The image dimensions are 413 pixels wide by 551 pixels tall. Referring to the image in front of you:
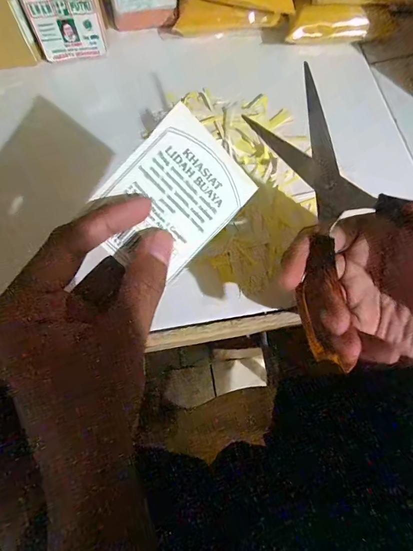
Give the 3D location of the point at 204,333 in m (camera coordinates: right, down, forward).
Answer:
(-0.001, 0.042, 0.258)

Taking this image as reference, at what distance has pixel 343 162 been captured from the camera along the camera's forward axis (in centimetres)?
35.3

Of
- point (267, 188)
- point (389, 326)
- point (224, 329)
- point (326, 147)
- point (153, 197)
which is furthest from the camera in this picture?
point (267, 188)

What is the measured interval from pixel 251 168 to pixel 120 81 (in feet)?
0.601

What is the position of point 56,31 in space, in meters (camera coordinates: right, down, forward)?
(-0.134, -0.218, 0.319)

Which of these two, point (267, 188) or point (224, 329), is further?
point (267, 188)

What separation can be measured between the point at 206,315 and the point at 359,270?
109 mm

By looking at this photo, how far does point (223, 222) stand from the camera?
7.57 inches

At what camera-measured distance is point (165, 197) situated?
184 mm

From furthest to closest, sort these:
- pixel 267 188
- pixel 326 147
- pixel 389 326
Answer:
pixel 267 188 → pixel 389 326 → pixel 326 147

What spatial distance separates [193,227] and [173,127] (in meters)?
0.051

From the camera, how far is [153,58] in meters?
0.370

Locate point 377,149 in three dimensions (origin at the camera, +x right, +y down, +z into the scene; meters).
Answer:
(0.161, -0.119, 0.336)

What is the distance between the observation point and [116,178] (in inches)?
6.99

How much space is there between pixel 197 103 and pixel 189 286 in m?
0.177

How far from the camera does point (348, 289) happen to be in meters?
0.225

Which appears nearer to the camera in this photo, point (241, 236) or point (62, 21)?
point (241, 236)

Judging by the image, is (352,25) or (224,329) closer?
(224,329)

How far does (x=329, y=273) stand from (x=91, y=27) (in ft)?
1.007

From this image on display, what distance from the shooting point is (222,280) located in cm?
27.2

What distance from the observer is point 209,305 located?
10.50 inches

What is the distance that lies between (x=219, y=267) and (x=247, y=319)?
45mm

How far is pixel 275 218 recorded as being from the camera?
0.286 m
